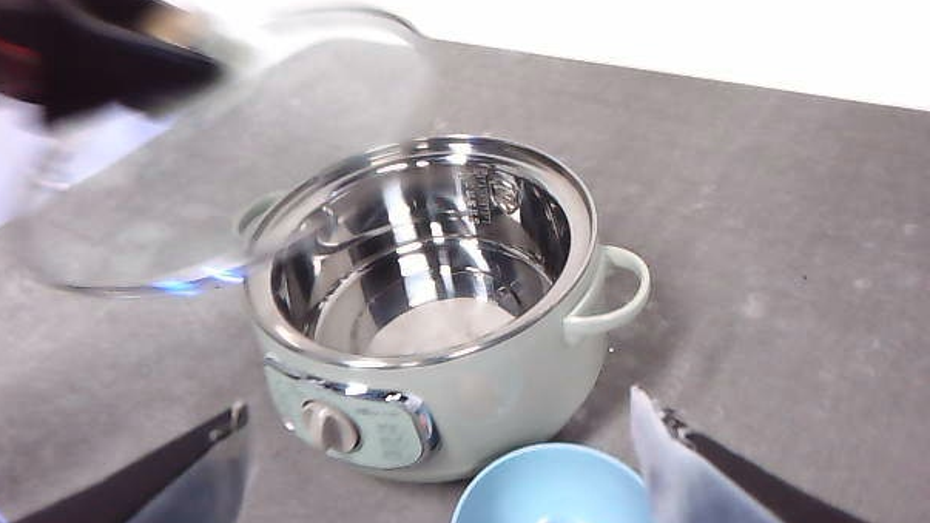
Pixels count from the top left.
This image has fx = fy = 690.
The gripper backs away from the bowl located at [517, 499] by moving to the left.
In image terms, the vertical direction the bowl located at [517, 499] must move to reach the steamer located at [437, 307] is up.
